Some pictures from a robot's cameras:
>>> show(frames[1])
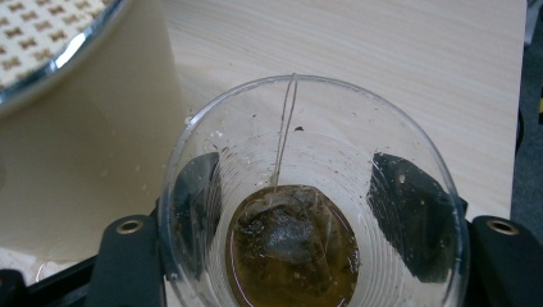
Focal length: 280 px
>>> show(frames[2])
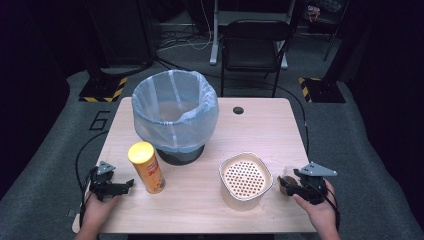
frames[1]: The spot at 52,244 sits 14 cm from the camera.
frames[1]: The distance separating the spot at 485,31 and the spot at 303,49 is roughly 22 cm.
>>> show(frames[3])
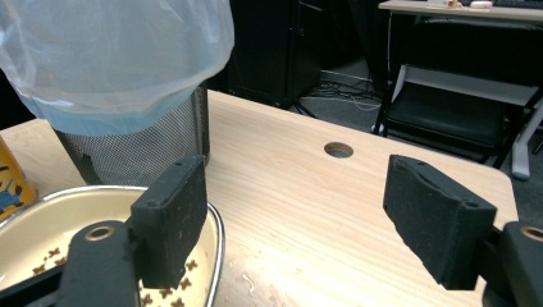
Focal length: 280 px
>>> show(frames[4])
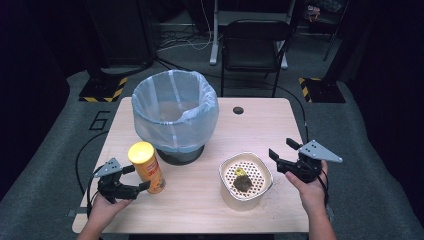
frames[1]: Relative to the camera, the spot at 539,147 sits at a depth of 102 cm.
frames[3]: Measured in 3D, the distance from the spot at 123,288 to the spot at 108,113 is 25 cm.
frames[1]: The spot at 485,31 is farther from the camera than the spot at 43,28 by 19 cm.
